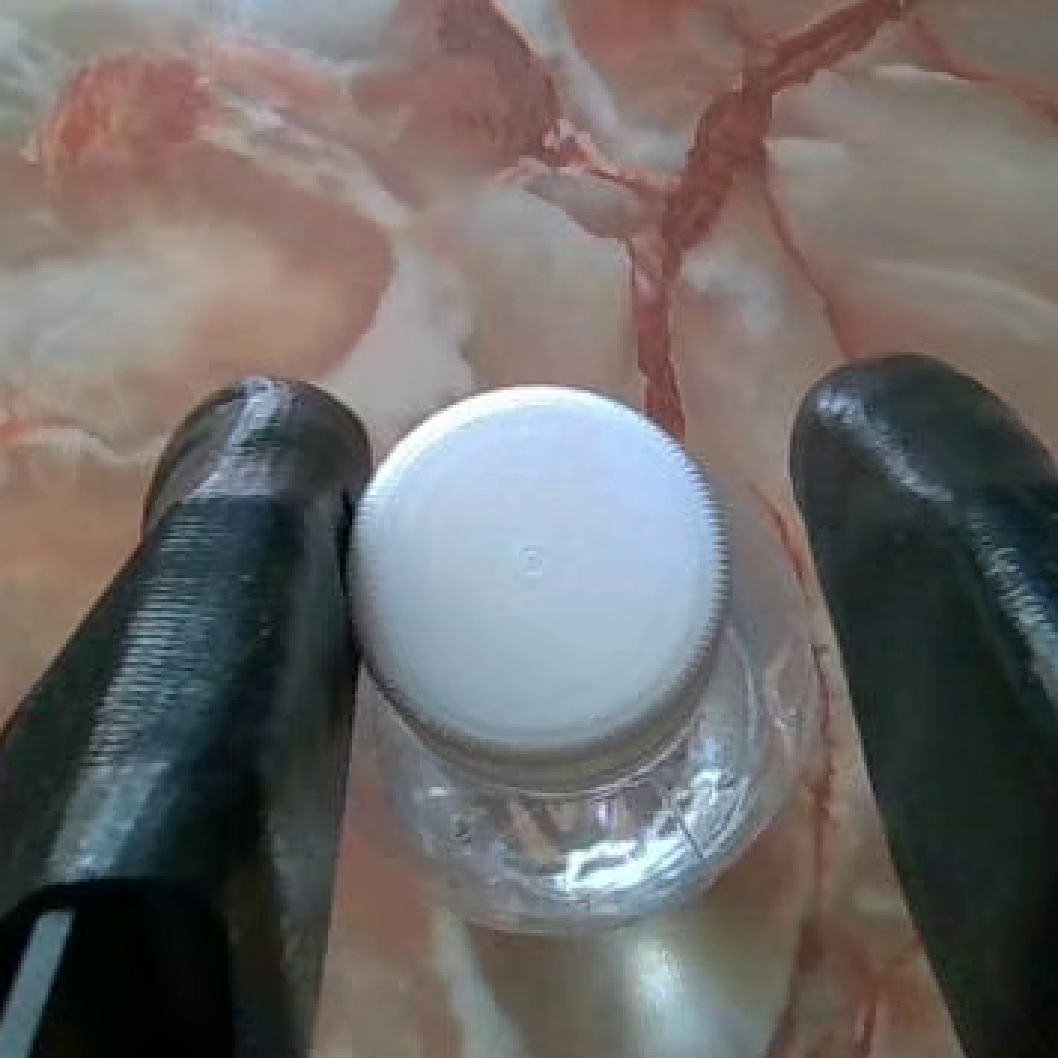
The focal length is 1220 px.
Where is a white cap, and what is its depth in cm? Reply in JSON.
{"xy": [537, 543], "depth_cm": 8.9}
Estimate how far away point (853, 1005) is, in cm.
19.1
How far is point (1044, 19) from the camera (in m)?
0.277
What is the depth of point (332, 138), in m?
0.275
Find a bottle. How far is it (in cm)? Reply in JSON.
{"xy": [591, 716], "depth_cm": 8.5}
